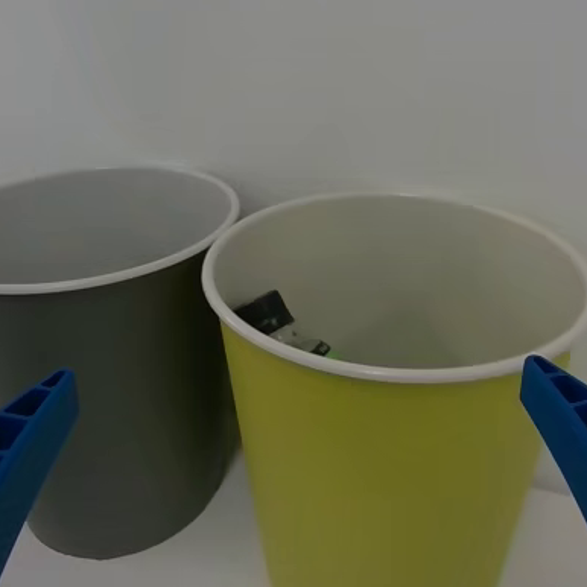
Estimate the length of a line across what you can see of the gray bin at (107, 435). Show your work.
Physical size ≈ 28.2 cm
Edges: (88, 171), (88, 558)
Size in pixels = 558 - 171 = 387 px
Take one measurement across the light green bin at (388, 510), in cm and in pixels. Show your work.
Physical size ≈ 17.0 cm
Edges: (230, 369), (533, 475)
Size in pixels = sqrt((533 - 230)^2 + (475 - 369)^2) = 321 px
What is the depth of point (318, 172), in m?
0.44
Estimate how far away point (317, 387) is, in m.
0.25
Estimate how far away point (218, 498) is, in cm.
45.9
